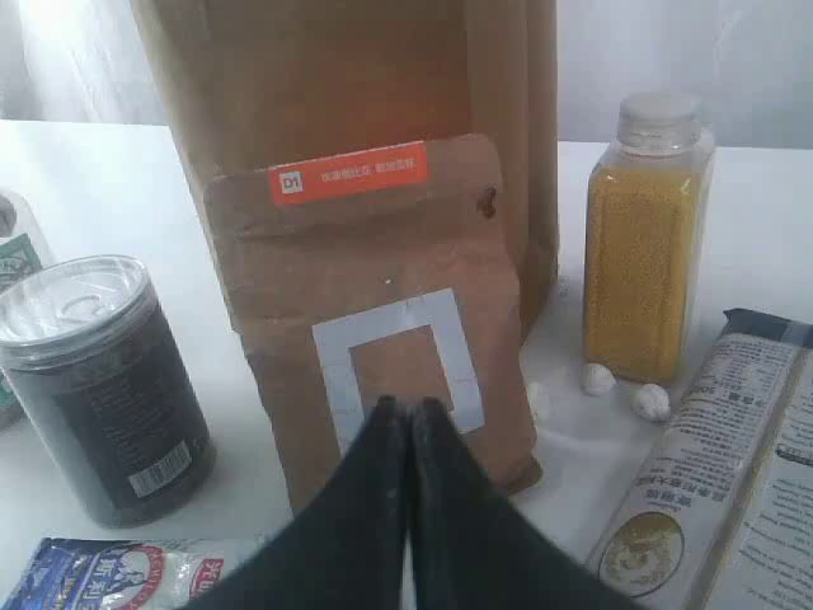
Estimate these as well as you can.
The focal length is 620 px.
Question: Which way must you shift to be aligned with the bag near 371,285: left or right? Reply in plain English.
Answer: Left, judging by the image.

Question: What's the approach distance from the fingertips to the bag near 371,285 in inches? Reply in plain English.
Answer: 5.9 in more.

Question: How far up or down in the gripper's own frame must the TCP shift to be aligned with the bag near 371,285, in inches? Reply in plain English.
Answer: It's 1.0 in down in the gripper's frame.

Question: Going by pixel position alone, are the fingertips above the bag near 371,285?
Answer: No.

